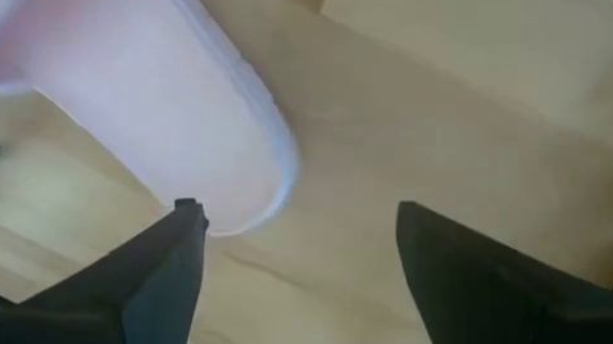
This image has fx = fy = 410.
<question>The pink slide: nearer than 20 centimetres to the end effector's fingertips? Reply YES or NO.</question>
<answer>YES</answer>
